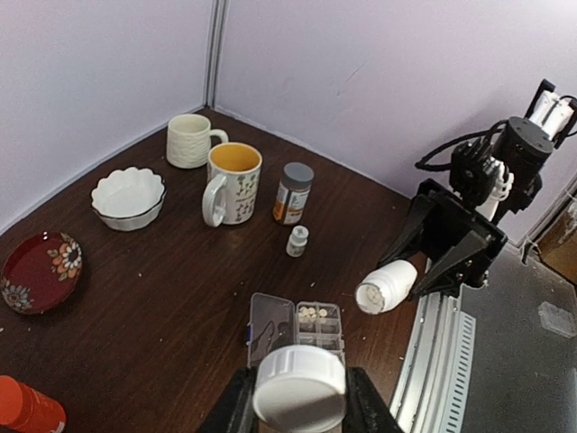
Tell me how wide the grey cap at column 297, row 175 is. (in millimetres) Reply in plain English.
Answer:
I'd estimate 47 mm.
Which is the far one, the white cap at column 301, row 382 or the grey cap at column 297, row 175? Reply in plain English.
Answer:
I'd go with the grey cap.
If you stretched a string from the small white bottle at column 299, row 236 straight to the white cap at column 301, row 382, how long would it be? (in millimetres) Reply in plain English.
Answer:
407 mm or so.
